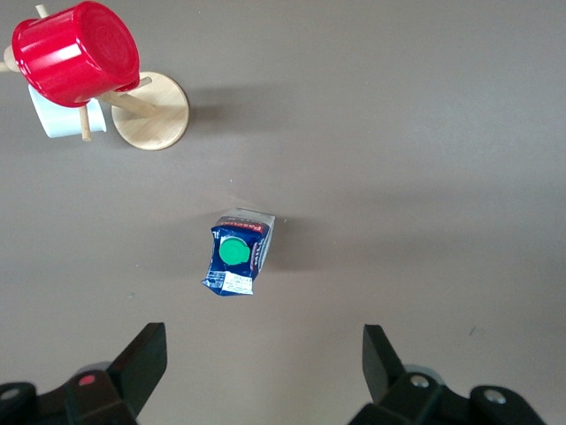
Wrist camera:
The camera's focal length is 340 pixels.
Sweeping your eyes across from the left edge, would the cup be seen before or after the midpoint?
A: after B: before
B: before
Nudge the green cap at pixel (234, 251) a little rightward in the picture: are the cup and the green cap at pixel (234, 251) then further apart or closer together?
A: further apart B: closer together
A: further apart
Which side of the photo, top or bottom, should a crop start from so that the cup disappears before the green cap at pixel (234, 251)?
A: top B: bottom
A: top
